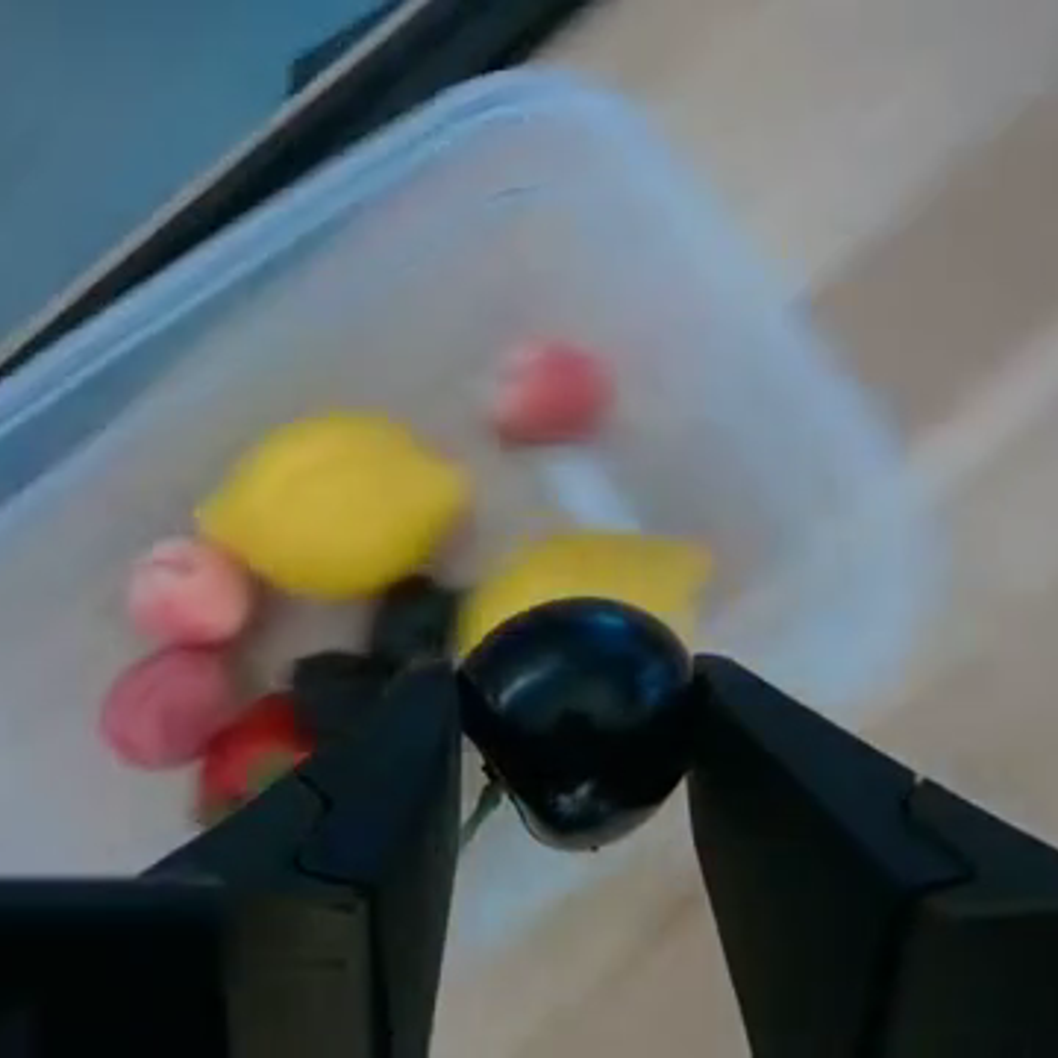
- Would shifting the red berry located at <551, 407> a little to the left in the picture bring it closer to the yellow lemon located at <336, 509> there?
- Yes.
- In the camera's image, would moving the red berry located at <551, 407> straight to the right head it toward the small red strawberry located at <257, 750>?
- No.
